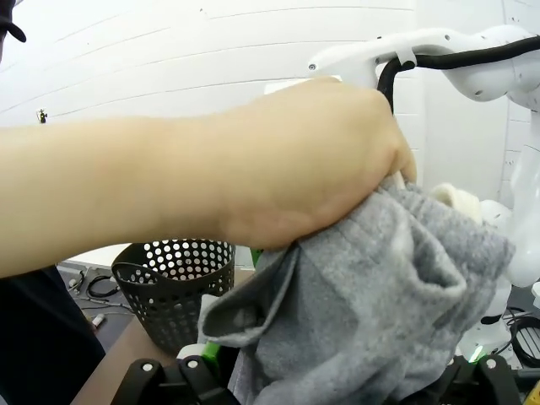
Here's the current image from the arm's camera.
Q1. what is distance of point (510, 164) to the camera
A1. 1.424m

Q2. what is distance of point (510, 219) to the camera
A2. 0.472m

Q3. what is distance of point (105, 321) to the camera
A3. 1.764m

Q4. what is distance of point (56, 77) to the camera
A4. 1.685m

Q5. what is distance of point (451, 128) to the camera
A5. 1.441m

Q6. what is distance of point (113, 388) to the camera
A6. 0.453m

